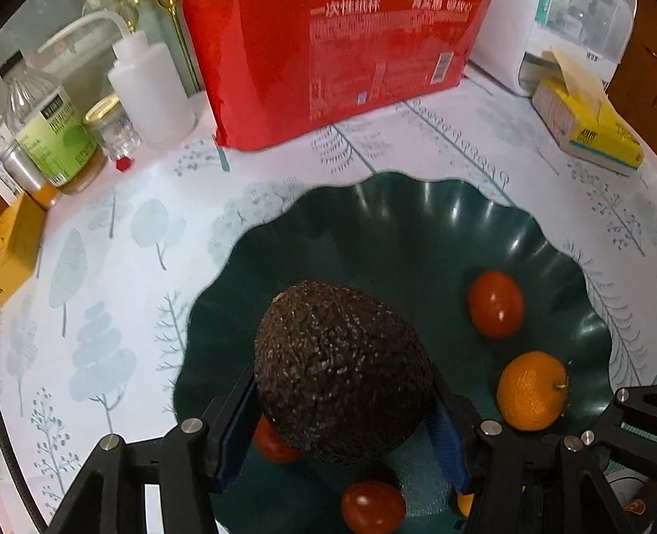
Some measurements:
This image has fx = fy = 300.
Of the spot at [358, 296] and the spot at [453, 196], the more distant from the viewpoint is the spot at [453, 196].
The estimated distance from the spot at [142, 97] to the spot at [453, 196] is 273 millimeters.
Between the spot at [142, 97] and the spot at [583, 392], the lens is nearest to the spot at [583, 392].
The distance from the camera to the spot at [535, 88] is 261 millimeters.
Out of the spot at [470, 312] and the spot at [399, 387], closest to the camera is the spot at [399, 387].
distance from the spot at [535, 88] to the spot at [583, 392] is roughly 357 millimeters
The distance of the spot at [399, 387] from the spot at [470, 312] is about 81 millimeters.
